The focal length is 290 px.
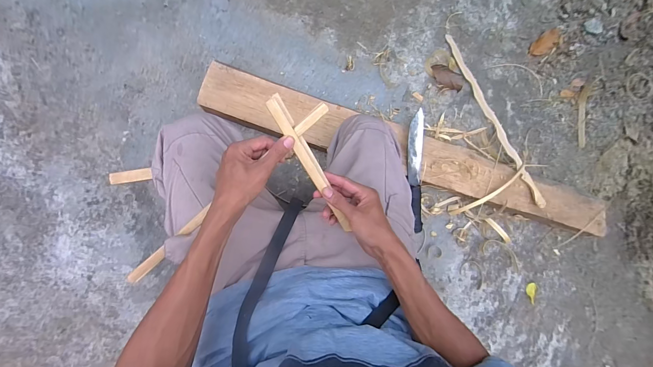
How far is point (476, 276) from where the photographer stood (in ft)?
2.598

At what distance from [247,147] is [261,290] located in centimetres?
21.3

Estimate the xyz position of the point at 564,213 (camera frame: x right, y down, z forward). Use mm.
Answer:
(634, 79, 759)

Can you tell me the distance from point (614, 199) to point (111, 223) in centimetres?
137.6

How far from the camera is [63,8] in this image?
688 millimetres

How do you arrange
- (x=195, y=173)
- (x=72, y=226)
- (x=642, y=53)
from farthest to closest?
1. (x=642, y=53)
2. (x=72, y=226)
3. (x=195, y=173)

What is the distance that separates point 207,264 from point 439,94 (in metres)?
0.729

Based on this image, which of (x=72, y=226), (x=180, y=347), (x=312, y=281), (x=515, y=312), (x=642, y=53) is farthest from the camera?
(x=642, y=53)

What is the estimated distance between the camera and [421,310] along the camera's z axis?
0.389m

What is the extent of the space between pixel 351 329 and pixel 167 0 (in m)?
0.862

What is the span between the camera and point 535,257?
2.677 ft

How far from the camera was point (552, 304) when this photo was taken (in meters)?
0.816

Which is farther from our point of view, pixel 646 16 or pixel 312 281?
pixel 646 16

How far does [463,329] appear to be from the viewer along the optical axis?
37.3 cm

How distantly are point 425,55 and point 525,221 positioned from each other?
54.4 centimetres

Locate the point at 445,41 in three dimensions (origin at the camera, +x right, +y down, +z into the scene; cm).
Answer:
(33.7, -40.2, 80.6)

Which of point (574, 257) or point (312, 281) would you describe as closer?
point (312, 281)

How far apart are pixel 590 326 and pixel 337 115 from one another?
3.133 ft

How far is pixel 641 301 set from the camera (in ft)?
2.781

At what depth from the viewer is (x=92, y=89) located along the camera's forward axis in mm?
693

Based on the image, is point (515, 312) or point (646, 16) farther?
point (646, 16)

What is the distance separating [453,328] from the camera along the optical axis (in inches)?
14.64

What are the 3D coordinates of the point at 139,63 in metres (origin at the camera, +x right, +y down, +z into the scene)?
(-0.465, -0.298, 0.707)
